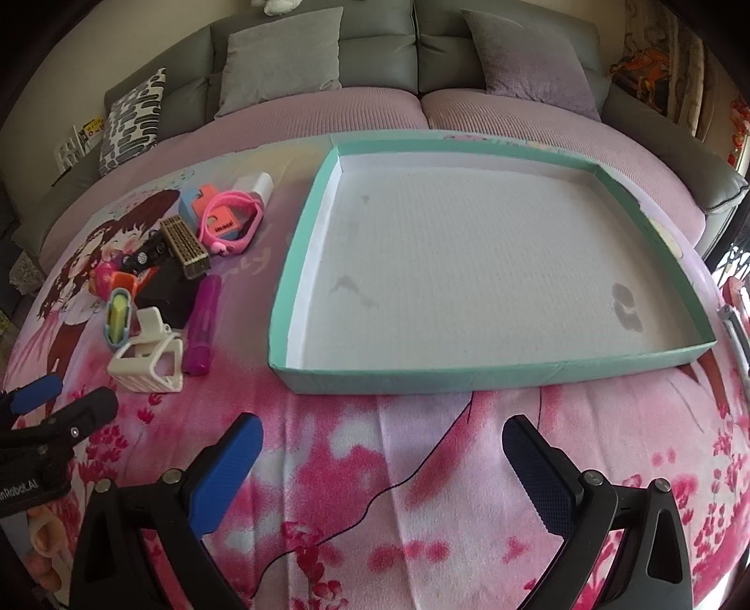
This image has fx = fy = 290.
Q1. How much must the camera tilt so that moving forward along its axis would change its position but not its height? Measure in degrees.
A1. 51

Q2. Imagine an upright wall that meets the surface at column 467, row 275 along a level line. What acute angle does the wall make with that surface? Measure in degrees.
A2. 88

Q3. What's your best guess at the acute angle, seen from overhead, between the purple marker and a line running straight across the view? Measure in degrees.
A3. 80

